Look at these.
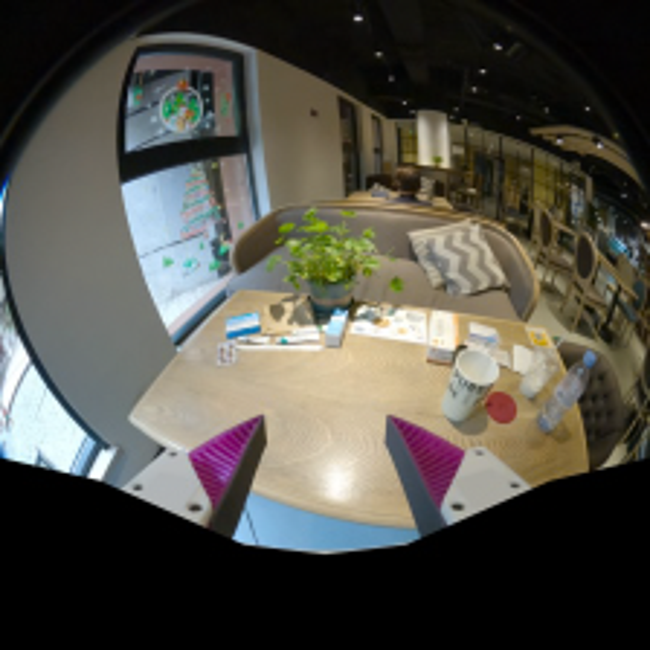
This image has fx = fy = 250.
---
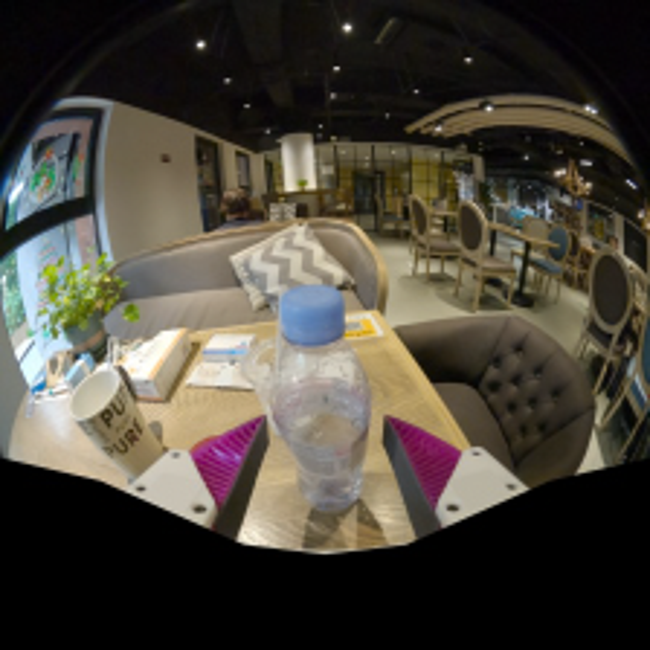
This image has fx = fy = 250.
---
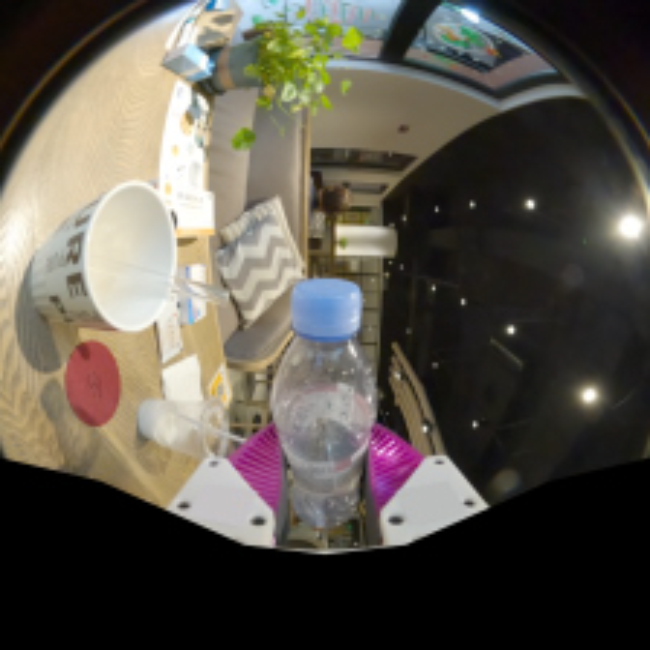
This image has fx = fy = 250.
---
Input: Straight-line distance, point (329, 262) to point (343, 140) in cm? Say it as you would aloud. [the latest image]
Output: two hundred eighty-three centimetres
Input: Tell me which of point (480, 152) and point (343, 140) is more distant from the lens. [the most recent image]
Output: point (343, 140)
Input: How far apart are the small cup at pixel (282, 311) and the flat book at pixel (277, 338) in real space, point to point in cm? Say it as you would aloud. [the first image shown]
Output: ten centimetres
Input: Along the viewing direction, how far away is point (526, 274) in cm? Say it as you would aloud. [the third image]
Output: one hundred ninety-nine centimetres
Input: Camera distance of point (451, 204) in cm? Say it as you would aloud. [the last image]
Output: three hundred twenty-four centimetres
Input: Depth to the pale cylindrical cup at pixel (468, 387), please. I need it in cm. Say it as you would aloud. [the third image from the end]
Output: thirty-eight centimetres
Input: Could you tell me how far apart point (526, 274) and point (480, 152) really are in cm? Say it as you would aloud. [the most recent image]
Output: one hundred fifty-four centimetres
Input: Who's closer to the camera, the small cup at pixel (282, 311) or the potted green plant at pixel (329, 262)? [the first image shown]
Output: the potted green plant
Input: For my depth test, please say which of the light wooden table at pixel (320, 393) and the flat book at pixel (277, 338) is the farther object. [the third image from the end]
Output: the flat book
